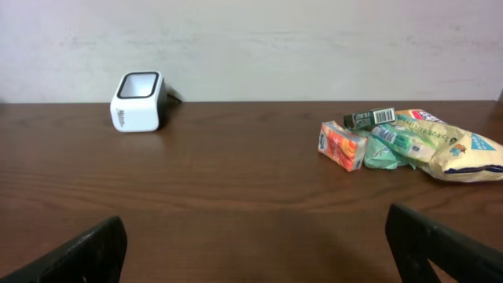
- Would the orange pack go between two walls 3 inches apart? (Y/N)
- Y.
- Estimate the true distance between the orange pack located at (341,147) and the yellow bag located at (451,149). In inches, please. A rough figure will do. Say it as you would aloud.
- Five inches.
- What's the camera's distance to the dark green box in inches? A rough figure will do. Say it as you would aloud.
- Fifteen inches.
